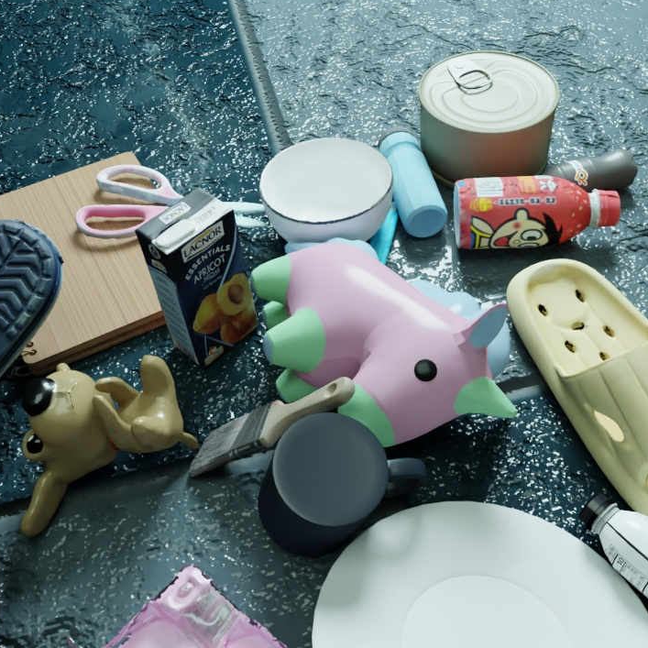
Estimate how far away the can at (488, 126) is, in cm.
79.0
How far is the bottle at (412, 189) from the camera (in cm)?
76.9
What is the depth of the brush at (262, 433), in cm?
56.5
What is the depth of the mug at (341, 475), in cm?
53.9
